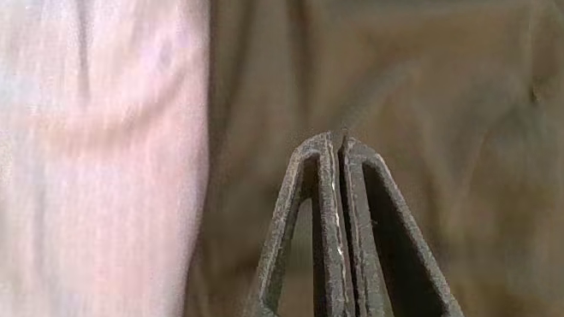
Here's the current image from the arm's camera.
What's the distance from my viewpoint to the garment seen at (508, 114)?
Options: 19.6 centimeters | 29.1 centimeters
29.1 centimeters
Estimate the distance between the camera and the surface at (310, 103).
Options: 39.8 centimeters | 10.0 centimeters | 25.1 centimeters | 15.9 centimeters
25.1 centimeters
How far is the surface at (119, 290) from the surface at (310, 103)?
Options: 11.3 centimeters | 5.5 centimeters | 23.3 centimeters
11.3 centimeters
